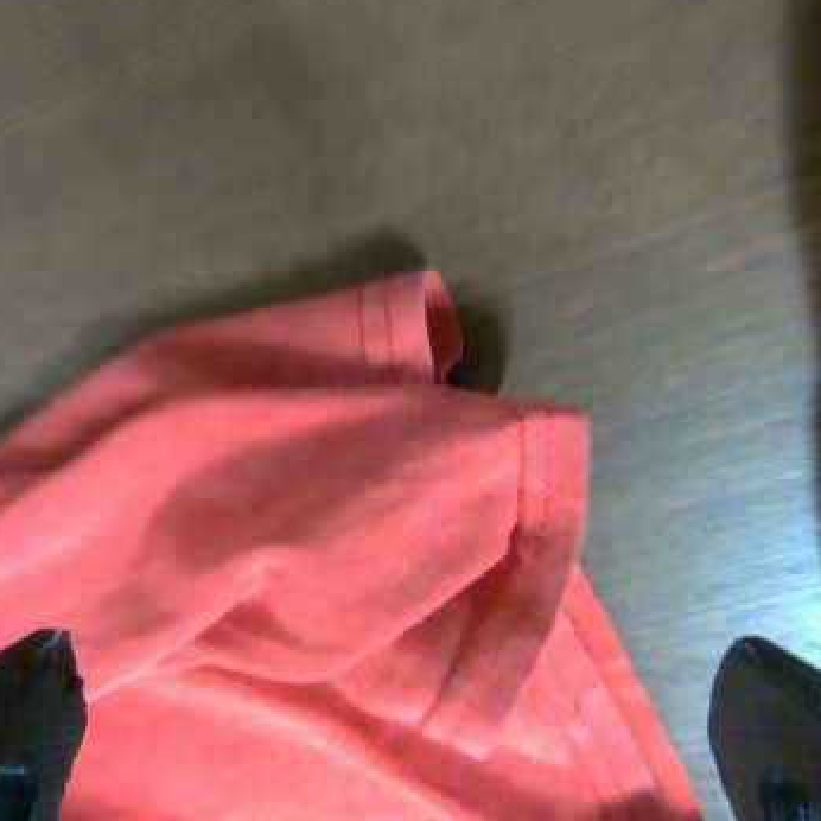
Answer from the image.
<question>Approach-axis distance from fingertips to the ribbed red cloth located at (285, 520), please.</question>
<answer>78 millimeters</answer>
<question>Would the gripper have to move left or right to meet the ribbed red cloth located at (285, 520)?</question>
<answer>left</answer>
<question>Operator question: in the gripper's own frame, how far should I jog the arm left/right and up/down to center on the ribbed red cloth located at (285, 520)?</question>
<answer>left by 26 millimeters and down by 30 millimeters</answer>
